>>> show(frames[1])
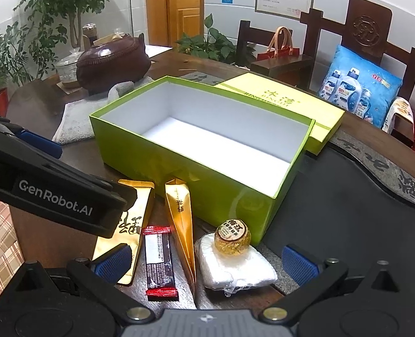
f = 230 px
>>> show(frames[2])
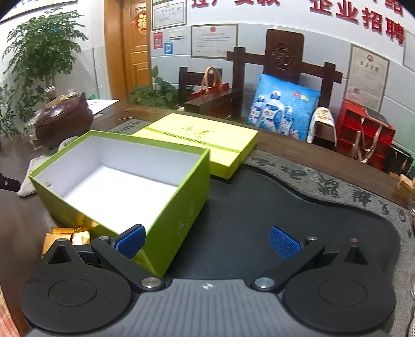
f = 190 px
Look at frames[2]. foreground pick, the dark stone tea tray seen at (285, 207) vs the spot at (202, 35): dark stone tea tray seen at (285, 207)
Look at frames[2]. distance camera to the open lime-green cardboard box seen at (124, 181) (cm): 37.3
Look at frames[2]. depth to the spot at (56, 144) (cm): 46.5
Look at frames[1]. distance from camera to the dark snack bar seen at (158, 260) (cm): 23.6
